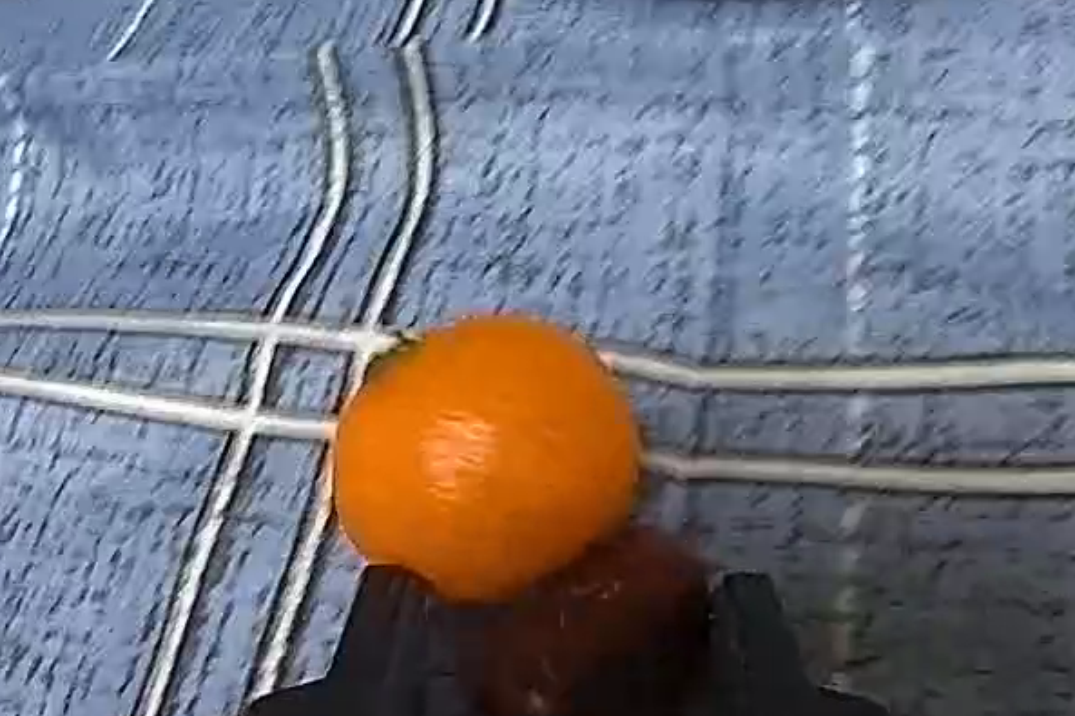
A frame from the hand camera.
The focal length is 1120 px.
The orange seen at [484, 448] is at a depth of 11 cm.
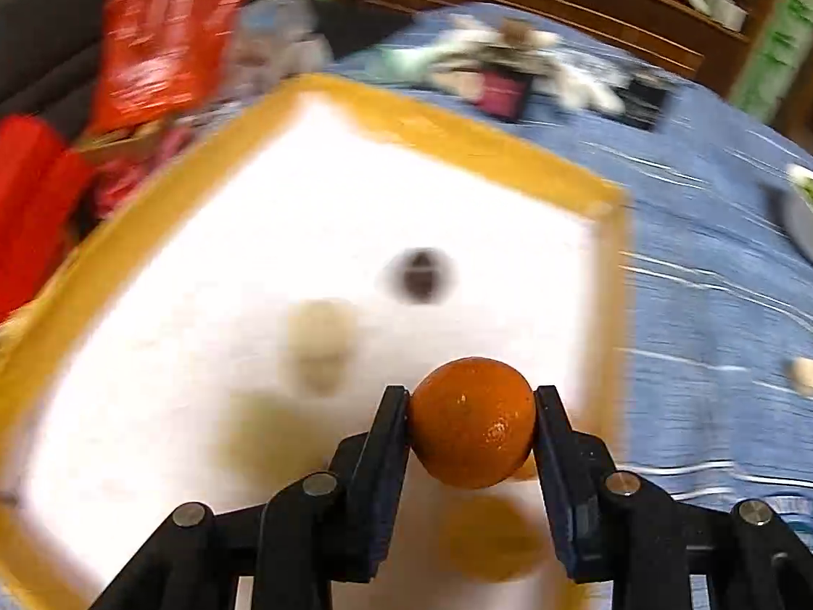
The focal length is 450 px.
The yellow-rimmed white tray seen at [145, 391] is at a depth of 15 cm.
